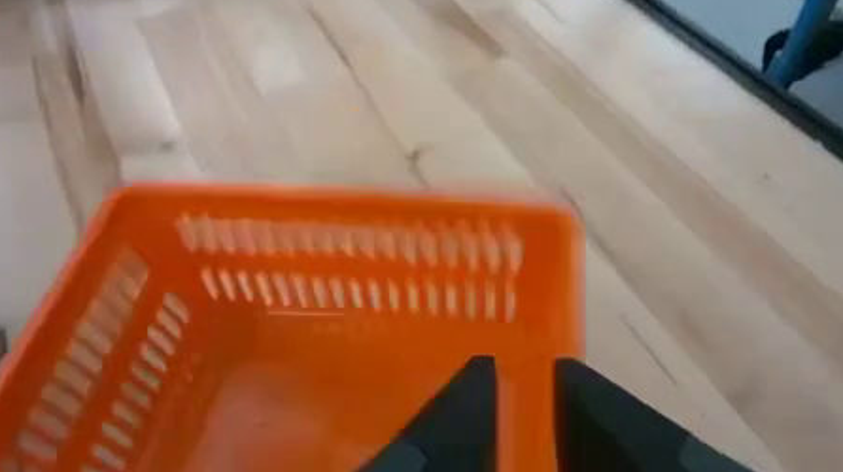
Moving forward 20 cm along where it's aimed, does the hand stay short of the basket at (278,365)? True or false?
false
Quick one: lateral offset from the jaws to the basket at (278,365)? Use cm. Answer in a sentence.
The horizontal offset in the image from the tool tip to the basket at (278,365) is 8.1 cm left.
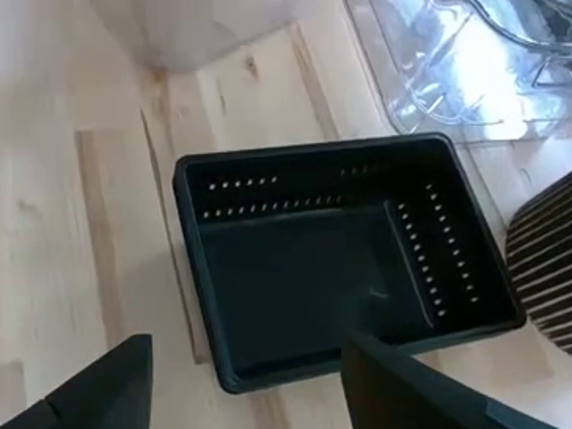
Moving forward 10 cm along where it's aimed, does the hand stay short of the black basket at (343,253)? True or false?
true
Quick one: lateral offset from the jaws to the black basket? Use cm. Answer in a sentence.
The horizontal offset in the image from the tool tip to the black basket is 6.5 cm right.
